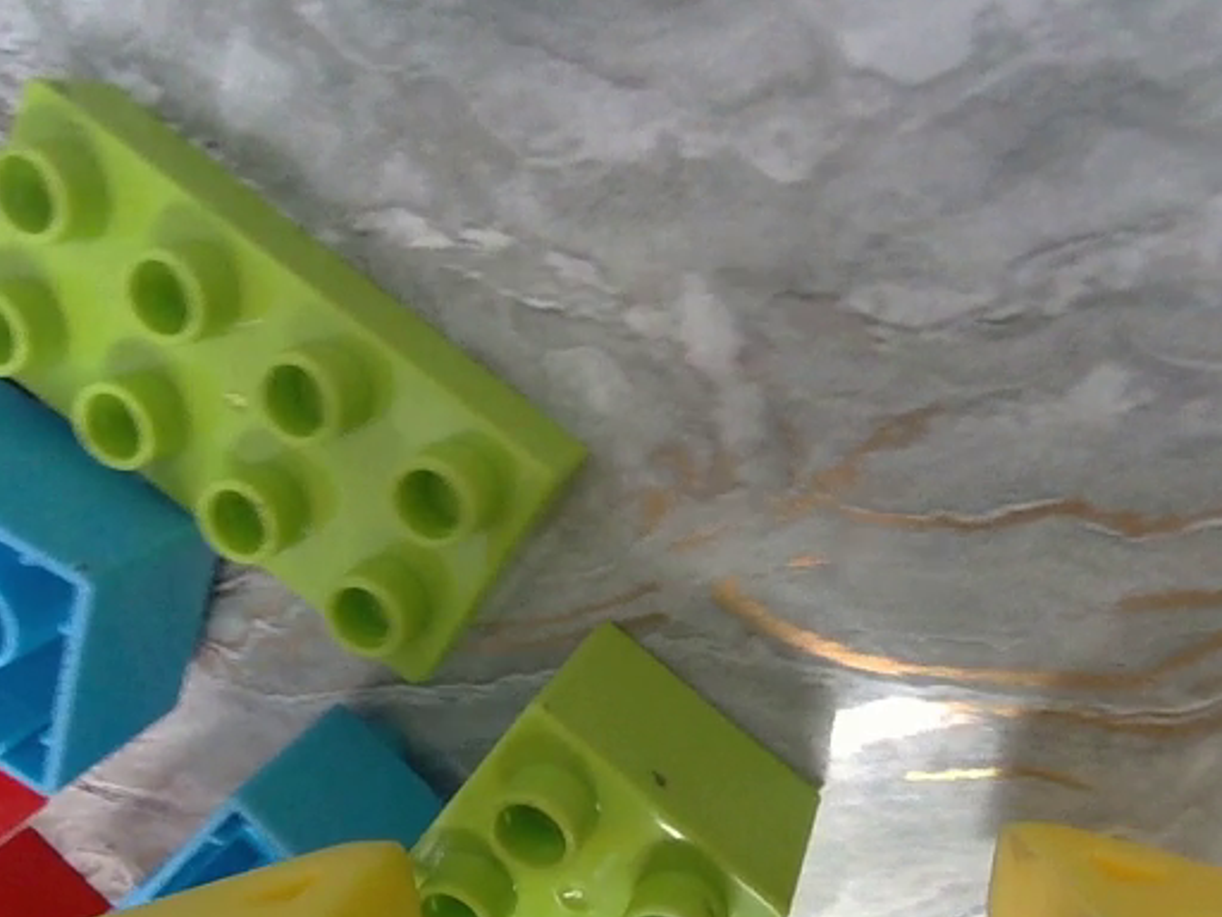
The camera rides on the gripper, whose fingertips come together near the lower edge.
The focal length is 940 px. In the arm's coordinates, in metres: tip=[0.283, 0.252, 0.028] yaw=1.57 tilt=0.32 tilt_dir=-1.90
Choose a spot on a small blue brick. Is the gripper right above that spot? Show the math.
Small blue brick: at (63, 571)
Where the gripper would land: (701, 877)
Offset right in the picture ≈ -0.060 m
Offset up in the picture ≈ 0.031 m
Picture right, in the arm's axes = (cos(yaw), sin(yaw)) = (cos(1.57), sin(1.57)) = (0.001, 1.000)
Picture up, in the arm's axes = (-sin(yaw), cos(yaw)) = (-1.000, 0.001)
Move = offset right × picture right + offset up × picture up = -0.060 × (0.001, 1.000) + 0.031 × (-1.000, 0.001) = (-0.031, -0.060) m
Goal = tip + move = (0.283, 0.252) + (-0.031, -0.060) = (0.252, 0.192) m
Distance to move = √((-0.031)² + (-0.060)²) = 0.068 m
Lined up (within 0.02 m)? 0.068 ≥ 0.02, so no
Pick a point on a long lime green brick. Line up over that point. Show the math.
Long lime green brick: at (218, 357)
Where the gripper would land: (701, 877)
Offset right in the picture ≈ -0.051 m
Offset up in the picture ≈ 0.050 m
Picture right, in the arm's axes = (cos(yaw), sin(yaw)) = (cos(1.57), sin(1.57)) = (0.001, 1.000)
Picture up, in the arm's axes = (-sin(yaw), cos(yaw)) = (-1.000, 0.001)
Move = offset right × picture right + offset up × picture up = -0.051 × (0.001, 1.000) + 0.050 × (-1.000, 0.001) = (-0.050, -0.051) m
Goal = tip + move = (0.283, 0.252) + (-0.050, -0.051) = (0.233, 0.201) m
Distance to move = √((-0.050)² + (-0.051)²) = 0.071 m
Lined up already (within 0.02 m)? 0.071 ≥ 0.02, so no
